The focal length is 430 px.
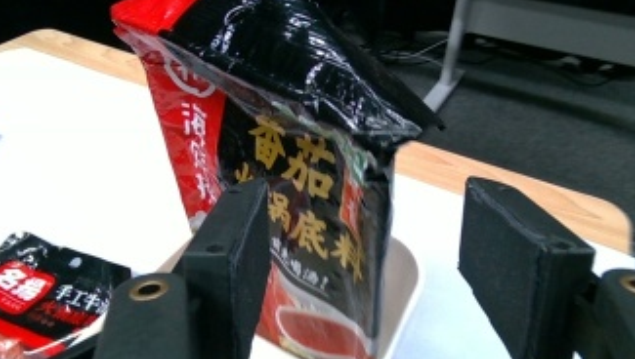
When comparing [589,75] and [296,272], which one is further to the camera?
[589,75]

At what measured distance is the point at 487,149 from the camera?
145.6 cm

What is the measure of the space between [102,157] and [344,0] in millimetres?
1857

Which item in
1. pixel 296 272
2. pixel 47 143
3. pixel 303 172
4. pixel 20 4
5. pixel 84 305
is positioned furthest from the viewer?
pixel 20 4

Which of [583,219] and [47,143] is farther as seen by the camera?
[47,143]

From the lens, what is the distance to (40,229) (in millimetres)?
337

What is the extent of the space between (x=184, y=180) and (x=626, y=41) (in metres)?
1.614

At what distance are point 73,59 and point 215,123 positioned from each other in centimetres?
49.5

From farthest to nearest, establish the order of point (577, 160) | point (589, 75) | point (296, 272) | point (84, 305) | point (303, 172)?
point (589, 75) > point (577, 160) > point (84, 305) > point (296, 272) > point (303, 172)

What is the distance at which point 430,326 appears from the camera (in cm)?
27.6

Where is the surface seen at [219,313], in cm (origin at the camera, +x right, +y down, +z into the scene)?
(-1.6, 2.2, 7.1)

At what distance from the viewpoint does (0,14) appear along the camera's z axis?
1.207 meters

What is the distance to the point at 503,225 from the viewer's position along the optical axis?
0.082 meters

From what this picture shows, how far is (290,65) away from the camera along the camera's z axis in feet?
0.399

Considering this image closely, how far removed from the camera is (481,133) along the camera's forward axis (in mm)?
1516

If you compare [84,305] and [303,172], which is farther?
[84,305]

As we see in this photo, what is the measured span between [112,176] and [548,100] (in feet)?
5.677

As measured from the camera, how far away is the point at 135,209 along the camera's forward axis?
350 mm

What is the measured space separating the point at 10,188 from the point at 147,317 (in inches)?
15.52

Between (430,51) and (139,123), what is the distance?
169.7 centimetres

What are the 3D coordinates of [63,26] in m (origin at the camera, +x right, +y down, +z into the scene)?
(-0.802, -0.486, 1.358)

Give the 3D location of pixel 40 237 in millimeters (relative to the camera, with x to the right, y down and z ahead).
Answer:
(-202, 42, 314)

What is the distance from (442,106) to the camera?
164.3 centimetres
